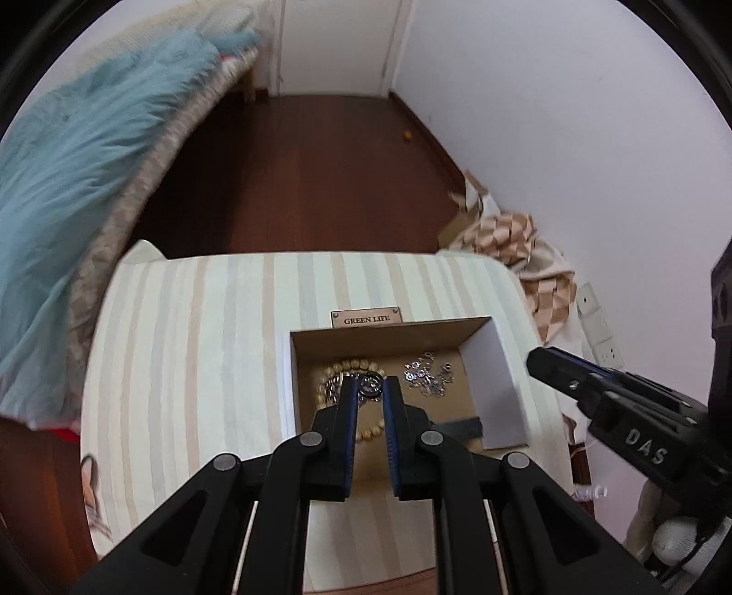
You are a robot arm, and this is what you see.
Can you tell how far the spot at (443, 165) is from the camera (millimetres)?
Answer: about 1310 millimetres
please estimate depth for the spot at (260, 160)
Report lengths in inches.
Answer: about 43.4 inches
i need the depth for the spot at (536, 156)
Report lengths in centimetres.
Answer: about 71.1 centimetres
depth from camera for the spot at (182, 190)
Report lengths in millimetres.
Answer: about 941 millimetres
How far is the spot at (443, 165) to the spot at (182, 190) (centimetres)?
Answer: about 127.9 centimetres
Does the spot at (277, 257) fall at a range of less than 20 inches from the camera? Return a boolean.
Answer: true
